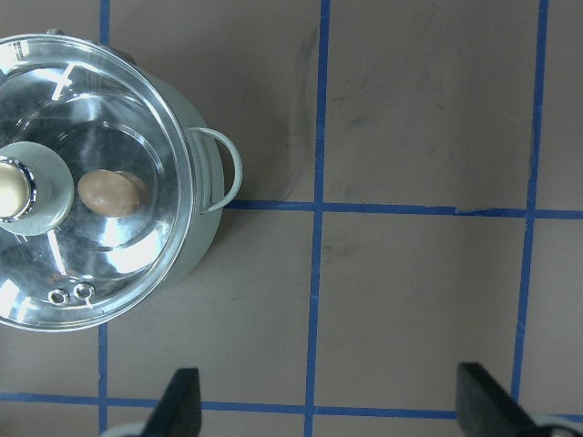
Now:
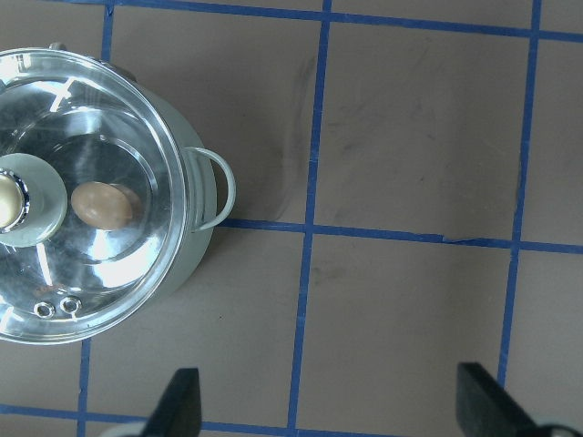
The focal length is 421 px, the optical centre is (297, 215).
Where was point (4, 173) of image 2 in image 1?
[9, 161]
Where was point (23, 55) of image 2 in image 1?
[20, 43]
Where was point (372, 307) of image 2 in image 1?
[385, 283]
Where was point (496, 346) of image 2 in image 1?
[512, 317]
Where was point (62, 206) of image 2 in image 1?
[69, 193]
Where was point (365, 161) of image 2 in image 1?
[373, 135]
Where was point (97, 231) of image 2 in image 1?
[107, 219]
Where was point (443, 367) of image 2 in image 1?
[459, 340]
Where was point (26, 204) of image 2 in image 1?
[33, 192]
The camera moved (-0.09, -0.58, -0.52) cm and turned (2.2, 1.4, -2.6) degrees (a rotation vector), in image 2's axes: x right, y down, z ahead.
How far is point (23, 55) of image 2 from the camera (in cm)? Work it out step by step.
In image 1: (20, 43)
Lens distortion: small
With the camera's turn undone = (20, 43) rotated by (-2.2, -1.4, 2.6) degrees = (17, 46)
Disparity in y = 46 - 55 = -9 px, too small to triangulate
Depth by eye ≈ 34.1 cm
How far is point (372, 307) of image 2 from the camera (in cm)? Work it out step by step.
In image 1: (385, 283)
Lens distortion: small
With the camera's turn undone = (385, 283) rotated by (-2.2, -1.4, 2.6) degrees = (371, 303)
Disparity in y = 303 - 307 = -4 px, too small to triangulate
Depth by eye ≈ 48.5 cm
